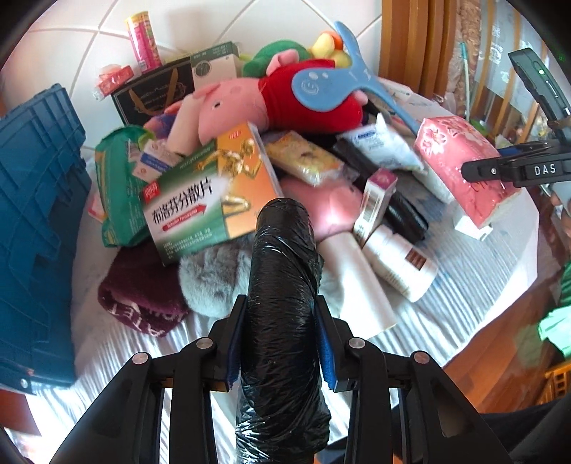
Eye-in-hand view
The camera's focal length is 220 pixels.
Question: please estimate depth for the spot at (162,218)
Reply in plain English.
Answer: About 19.6 centimetres.

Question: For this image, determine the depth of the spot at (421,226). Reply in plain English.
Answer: Estimated at 21.8 centimetres.

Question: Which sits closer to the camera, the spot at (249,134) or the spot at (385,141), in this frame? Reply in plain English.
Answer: It's the spot at (249,134).

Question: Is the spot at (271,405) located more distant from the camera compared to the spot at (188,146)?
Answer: no

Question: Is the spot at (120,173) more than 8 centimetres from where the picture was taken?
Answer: yes

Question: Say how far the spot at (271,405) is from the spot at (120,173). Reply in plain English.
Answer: Best guess: 26.4 centimetres.

